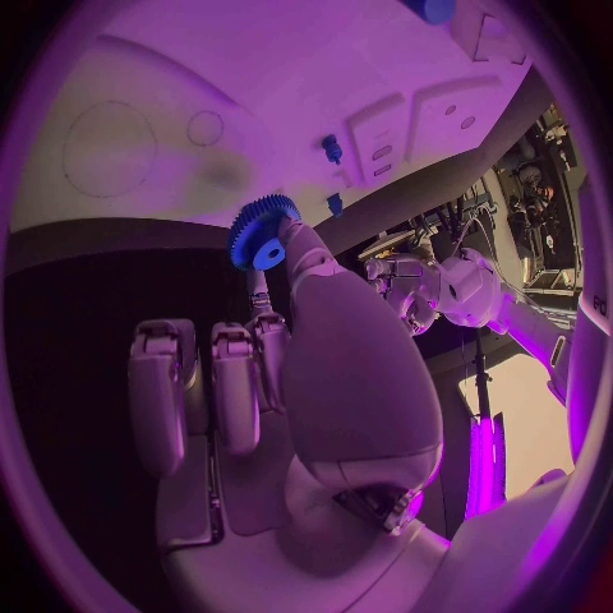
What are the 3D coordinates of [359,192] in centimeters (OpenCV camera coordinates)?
(9.0, -14.3, 24.0)

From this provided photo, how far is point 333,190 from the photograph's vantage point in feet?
0.700

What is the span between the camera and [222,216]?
0.551ft

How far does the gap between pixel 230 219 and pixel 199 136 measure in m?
0.105

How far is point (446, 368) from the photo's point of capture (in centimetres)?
196.0

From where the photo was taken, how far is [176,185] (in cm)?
10.0

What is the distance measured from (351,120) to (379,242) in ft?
5.008

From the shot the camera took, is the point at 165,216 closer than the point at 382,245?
Yes

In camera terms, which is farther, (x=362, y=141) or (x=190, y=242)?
(x=190, y=242)

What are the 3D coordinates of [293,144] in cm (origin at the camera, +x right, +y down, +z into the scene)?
(-0.7, -10.6, 11.9)

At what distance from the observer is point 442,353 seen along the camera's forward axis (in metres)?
2.252

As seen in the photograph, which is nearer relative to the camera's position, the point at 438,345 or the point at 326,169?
the point at 326,169

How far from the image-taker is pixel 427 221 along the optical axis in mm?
1024

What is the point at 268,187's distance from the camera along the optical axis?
0.159m

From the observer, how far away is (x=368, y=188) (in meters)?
0.236

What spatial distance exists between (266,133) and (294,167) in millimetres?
52

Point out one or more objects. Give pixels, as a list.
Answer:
- board [254,78]
- gear [264,231]

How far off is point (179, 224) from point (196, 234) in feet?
0.112
